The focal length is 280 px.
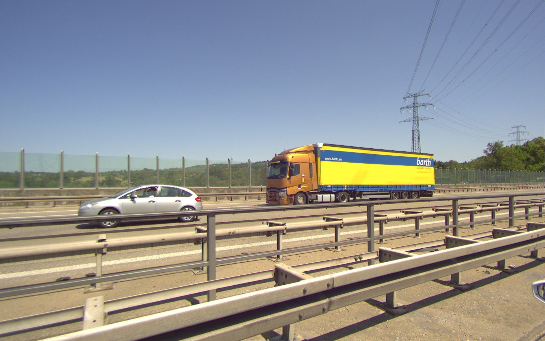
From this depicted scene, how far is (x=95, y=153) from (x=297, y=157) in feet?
46.6

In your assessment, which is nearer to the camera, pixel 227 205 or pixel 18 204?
pixel 227 205

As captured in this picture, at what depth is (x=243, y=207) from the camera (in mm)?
11959

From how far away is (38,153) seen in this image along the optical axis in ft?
59.3

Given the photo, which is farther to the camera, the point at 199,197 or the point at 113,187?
the point at 113,187

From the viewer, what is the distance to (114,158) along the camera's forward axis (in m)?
20.3

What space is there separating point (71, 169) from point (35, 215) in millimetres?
7196

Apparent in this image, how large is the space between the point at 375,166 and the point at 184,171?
15.3m

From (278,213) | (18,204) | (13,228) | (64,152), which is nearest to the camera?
(13,228)

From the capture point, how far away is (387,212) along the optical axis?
6.90m

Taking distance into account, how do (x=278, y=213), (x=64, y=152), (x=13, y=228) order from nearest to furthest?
1. (x=13, y=228)
2. (x=278, y=213)
3. (x=64, y=152)

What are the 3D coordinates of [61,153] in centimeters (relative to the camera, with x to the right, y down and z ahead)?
(-1437, -123, 1884)

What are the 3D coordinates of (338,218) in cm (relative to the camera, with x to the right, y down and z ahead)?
(130, 89, 567)

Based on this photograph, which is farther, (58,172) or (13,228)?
(58,172)

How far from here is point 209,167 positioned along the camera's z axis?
24.1 m

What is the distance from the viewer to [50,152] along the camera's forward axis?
18.4 m

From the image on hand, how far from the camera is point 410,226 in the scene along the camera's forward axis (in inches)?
342

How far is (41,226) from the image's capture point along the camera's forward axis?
9.27 meters

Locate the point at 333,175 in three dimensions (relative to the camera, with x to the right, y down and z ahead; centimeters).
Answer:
(408, 19, 1954)

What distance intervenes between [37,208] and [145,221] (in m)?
11.1

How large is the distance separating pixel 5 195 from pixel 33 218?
864 centimetres

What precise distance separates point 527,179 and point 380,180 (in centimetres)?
5999

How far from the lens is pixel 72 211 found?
1456 centimetres
